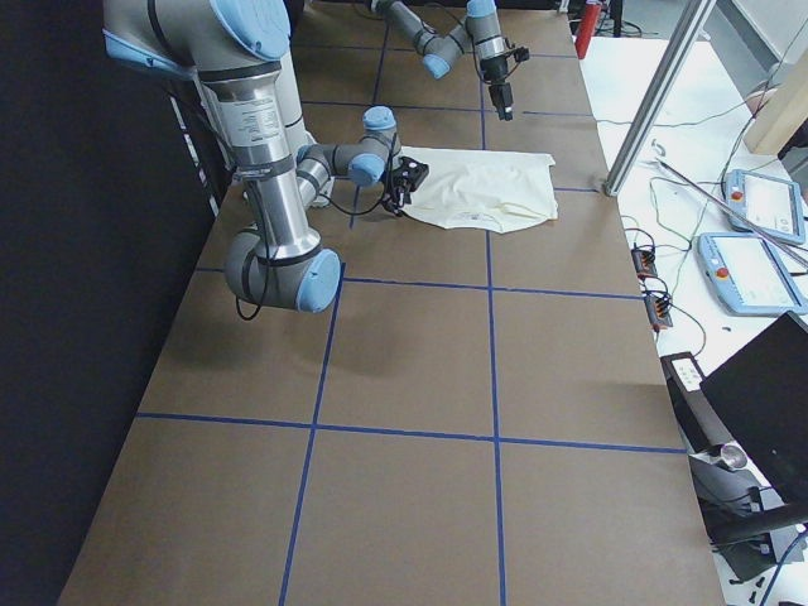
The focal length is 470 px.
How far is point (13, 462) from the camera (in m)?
0.772
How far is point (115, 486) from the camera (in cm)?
95.0
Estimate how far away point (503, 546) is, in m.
0.889
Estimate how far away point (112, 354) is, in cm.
101.0
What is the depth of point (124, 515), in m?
0.917
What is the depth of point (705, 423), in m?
1.063
